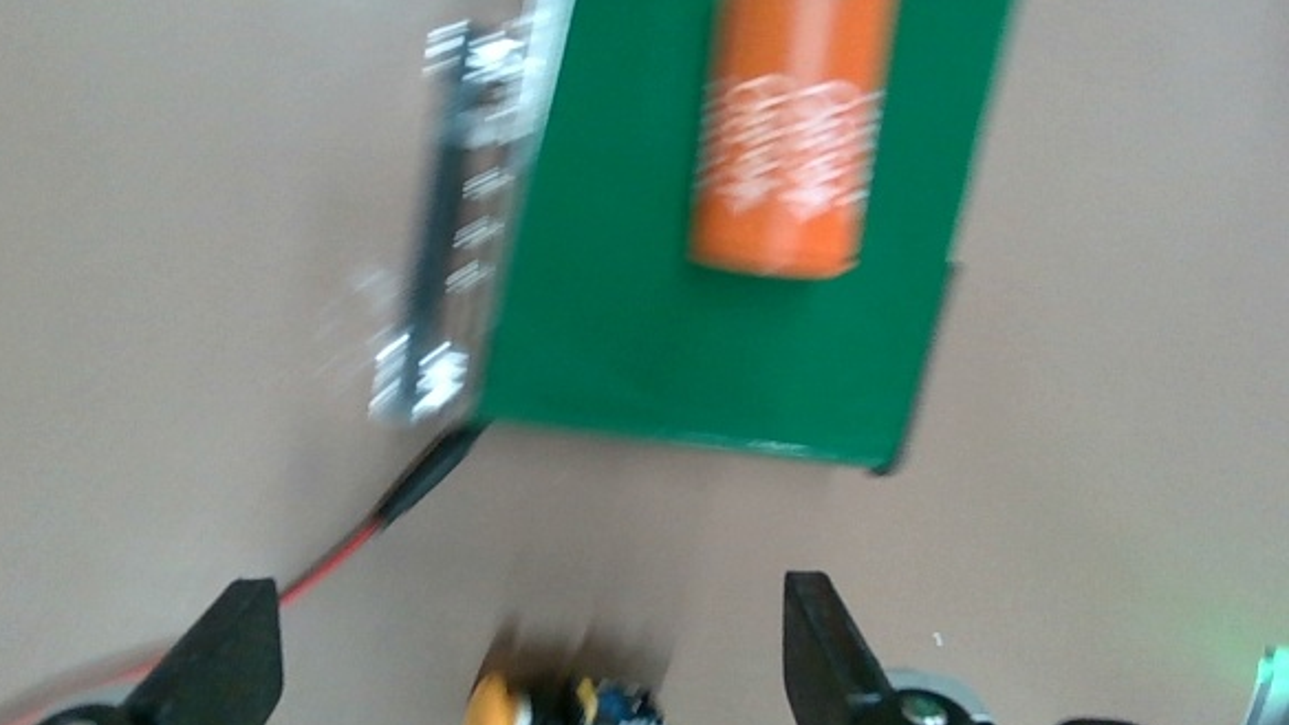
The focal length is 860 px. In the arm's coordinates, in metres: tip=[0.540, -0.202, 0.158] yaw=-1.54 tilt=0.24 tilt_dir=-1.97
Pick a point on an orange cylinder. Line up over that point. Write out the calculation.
Orange cylinder: pixel (800, 29)
Going straight down, the gripper lands at: (483, 415)
Gap right in the picture ~ 0.092 m
Gap up in the picture ~ 0.112 m
Picture right, in the arm's axes = (cos(yaw), sin(yaw)) = (cos(-1.54), sin(-1.54)) = (0.031, -1.000)
Picture up, in the arm's axes = (-sin(yaw), cos(yaw)) = (1.000, 0.031)
Move = gap right * picture right + gap up * picture up = 0.092 * (0.031, -1.000) + 0.112 * (1.000, 0.031) = (0.115, -0.089) m
Goal = tip + move = (0.540, -0.202) + (0.115, -0.089) = (0.655, -0.291) m
Length of the move = sqrt(0.115**2 + (-0.089)**2) = 0.145 m
Lined up before moving (within 0.02 m)? 0.145 >= 0.02, so no
